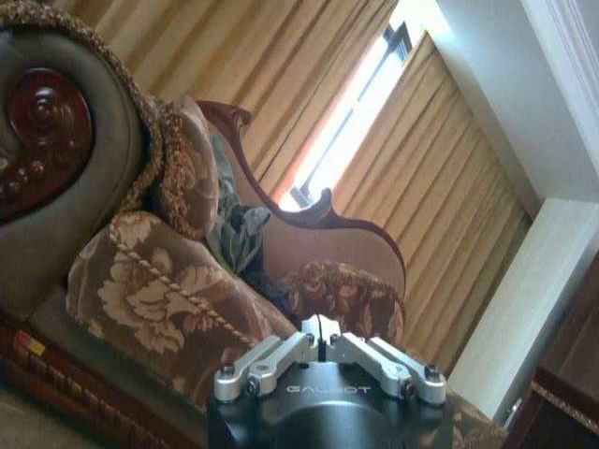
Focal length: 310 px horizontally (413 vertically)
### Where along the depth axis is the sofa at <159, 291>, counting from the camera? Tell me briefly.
About 0.66 metres.

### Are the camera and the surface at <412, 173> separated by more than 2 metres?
yes

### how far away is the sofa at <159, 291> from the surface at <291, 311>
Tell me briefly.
Roughly 0.79 metres in a straight line.

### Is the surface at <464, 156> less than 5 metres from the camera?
yes

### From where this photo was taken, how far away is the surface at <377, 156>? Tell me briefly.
Approximately 2.54 metres.

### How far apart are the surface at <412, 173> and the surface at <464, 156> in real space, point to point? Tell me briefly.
Roughly 0.60 metres in a straight line.

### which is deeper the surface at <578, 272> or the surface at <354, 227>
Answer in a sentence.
I think the surface at <578, 272>.

